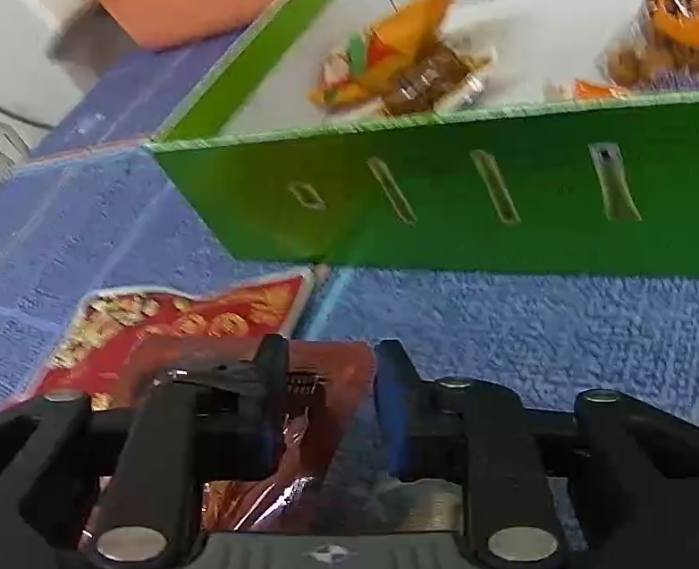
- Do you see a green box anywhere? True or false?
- True
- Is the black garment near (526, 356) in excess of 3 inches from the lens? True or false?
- No black garment in view, so I can't say.
